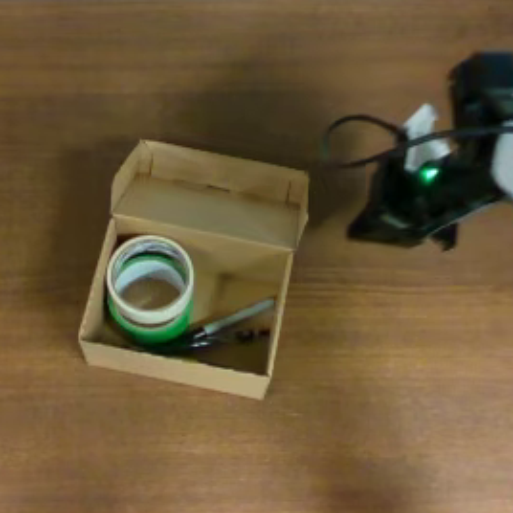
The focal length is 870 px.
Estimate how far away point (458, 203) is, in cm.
80.2
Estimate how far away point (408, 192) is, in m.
0.826
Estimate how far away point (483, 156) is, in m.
0.713
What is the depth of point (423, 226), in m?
0.837
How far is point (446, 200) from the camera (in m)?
0.796
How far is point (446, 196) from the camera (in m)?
0.794
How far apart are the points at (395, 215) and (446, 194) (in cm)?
5.3
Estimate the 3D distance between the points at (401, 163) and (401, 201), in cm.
4.2
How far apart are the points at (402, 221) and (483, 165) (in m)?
0.128
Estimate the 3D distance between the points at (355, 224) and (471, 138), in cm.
23.0
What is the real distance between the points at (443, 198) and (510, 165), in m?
0.131
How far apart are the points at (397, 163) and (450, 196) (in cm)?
7.1
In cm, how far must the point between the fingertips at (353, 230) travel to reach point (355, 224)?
1.0
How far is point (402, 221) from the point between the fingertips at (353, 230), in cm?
10.1
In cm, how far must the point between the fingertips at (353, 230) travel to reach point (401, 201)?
10.3
